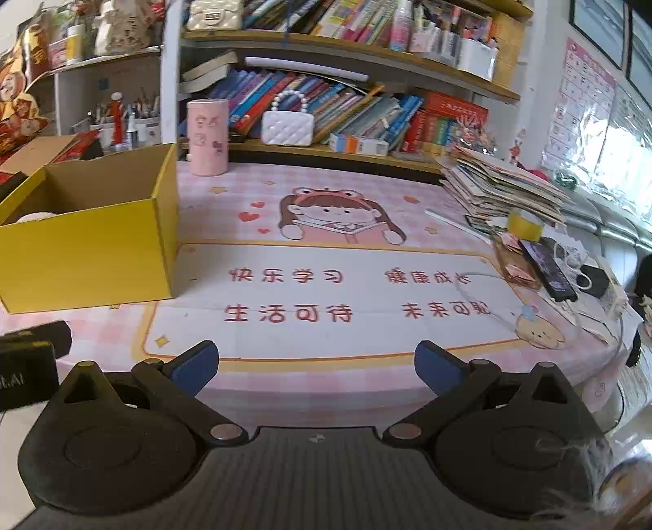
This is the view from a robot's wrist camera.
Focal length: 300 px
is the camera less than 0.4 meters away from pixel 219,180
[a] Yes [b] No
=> b
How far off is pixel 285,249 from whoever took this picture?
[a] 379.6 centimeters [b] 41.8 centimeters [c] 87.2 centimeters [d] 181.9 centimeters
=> b
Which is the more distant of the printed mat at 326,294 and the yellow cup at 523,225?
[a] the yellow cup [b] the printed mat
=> a
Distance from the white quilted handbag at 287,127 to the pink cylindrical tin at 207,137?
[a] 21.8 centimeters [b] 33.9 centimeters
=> a
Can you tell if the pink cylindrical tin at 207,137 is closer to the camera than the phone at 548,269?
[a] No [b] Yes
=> a
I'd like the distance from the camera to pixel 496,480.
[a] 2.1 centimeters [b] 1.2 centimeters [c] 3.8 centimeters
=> c
